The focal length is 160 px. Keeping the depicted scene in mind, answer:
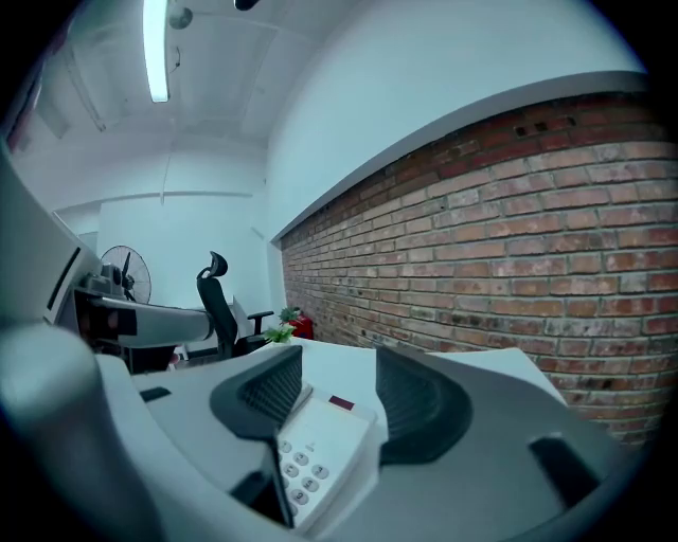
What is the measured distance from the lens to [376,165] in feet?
1.961

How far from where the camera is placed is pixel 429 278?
21.56 inches

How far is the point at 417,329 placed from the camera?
0.594 m

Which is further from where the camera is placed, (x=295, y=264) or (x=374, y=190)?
(x=295, y=264)

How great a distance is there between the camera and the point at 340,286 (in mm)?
1014

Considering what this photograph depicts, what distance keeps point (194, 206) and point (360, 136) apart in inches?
84.78

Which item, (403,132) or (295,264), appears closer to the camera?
(403,132)

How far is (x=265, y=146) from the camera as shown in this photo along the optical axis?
205.2 cm

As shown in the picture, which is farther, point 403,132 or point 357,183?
point 357,183

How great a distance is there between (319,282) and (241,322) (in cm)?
136.1

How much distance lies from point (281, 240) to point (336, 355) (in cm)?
188.1

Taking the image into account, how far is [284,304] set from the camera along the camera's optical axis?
2073 mm

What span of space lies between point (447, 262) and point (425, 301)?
6.77 inches

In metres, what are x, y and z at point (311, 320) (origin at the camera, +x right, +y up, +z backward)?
(-0.244, -0.474, -1.429)

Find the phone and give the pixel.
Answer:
[318,446]

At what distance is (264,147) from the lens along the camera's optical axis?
204.7cm

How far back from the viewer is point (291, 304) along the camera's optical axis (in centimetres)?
186.5

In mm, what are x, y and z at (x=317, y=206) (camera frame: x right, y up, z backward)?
(-142, 418, -1030)
